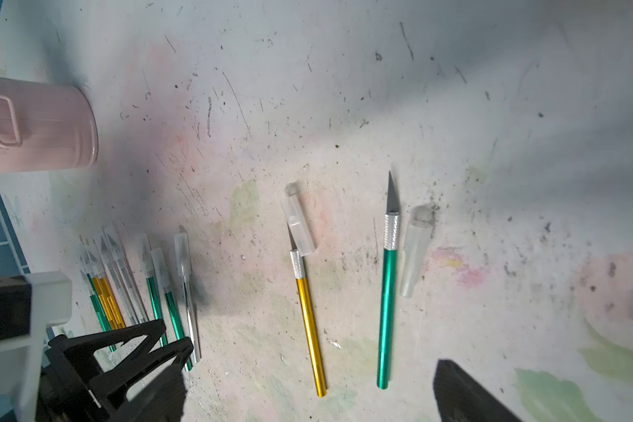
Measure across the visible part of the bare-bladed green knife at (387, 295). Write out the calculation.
True span ≈ 13.0 cm
Endpoints: (383, 389), (394, 183)
Span in the image = √((394 - 383)² + (389 - 183)²) = 206 px
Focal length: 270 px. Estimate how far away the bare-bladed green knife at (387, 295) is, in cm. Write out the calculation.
Depth = focal length · true span / span in the image = 270 · 13.0 / 206 = 17.0 cm
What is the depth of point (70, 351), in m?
0.197
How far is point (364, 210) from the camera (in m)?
0.171
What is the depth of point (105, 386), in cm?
18.8
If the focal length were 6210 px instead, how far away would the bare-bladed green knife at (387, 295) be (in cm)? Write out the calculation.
Depth = focal length · true span / span in the image = 6210 · 13.0 / 206 = 391.9 cm
